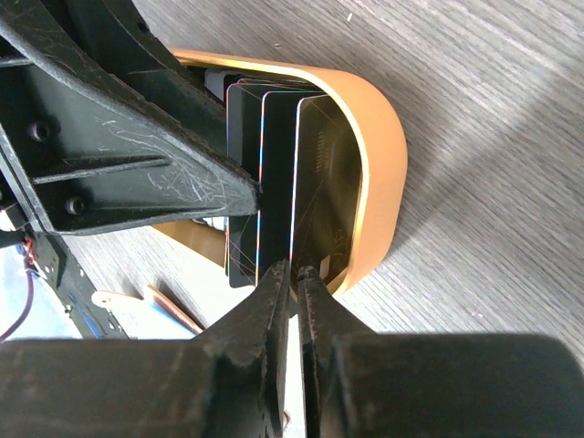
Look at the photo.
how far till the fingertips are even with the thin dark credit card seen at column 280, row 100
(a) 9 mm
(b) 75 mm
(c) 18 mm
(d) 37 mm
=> d
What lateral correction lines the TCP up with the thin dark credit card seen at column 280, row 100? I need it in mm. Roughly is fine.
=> Left by 4 mm.
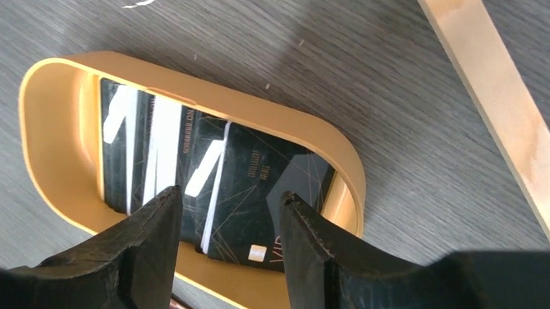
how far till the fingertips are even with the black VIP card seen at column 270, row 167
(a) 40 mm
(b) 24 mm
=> b
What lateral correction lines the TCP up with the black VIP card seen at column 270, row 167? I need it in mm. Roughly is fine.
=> Right by 20 mm.
